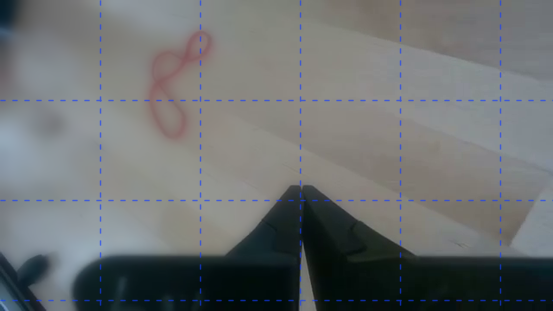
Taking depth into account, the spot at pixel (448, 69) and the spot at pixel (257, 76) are 14 cm apart.
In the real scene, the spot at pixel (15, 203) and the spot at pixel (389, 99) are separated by 51 cm, point to point.
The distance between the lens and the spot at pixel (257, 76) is 24 cm.
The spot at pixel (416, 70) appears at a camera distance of 18 cm.
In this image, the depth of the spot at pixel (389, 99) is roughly 19 cm.
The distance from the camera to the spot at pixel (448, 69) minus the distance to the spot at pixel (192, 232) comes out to -8 cm.
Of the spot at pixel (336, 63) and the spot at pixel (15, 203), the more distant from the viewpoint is the spot at pixel (15, 203).
